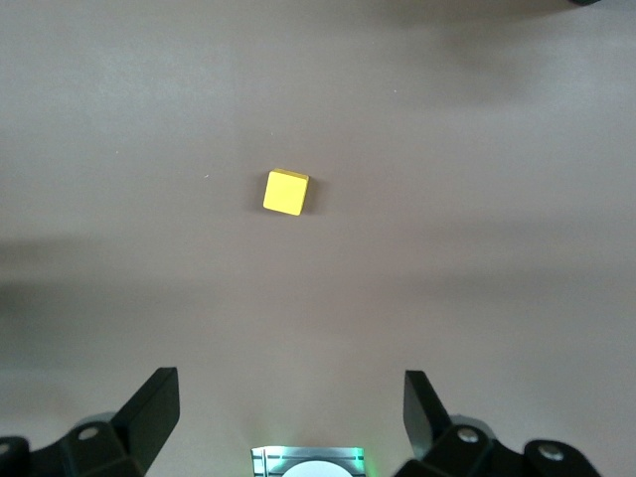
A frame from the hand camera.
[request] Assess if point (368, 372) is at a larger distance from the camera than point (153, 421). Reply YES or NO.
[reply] YES
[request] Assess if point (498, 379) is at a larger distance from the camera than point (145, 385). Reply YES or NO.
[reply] YES
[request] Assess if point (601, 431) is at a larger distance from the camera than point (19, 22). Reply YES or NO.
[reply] YES
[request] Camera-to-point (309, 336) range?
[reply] ~0.616 meters
